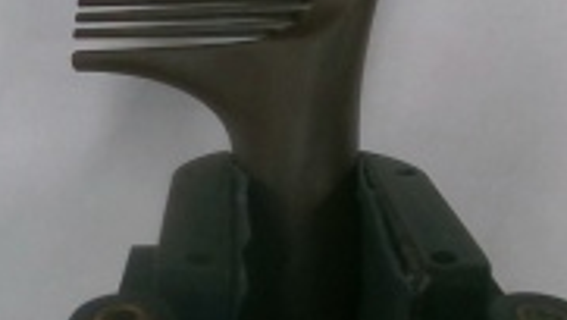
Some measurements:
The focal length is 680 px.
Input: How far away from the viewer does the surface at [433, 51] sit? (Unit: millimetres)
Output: 146
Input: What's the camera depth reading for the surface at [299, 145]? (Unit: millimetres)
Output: 88
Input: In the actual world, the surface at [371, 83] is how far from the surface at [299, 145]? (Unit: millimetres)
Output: 59
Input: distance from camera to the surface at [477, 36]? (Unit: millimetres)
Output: 149
